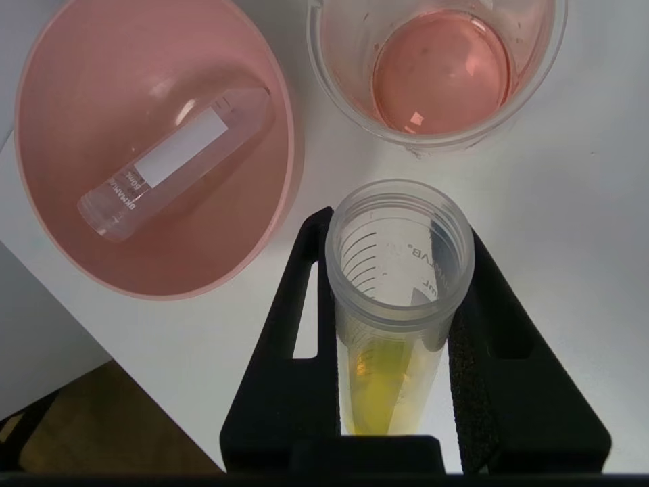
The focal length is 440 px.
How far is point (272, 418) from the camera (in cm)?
6.8
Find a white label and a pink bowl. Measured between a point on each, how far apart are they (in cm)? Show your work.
White label: pixel (203, 130), depth ≈ 22.6 cm
Pink bowl: pixel (130, 56), depth ≈ 23.5 cm
Offset across the image ≈ 6.1 cm
Depth offset = 23.5 - 22.6 = 0.9 cm
Straight-line distance = √(offset across the image² + depth offset²) = √(6.1² + 0.9²) = 6.2 cm
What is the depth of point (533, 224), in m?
0.24
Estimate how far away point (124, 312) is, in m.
0.32
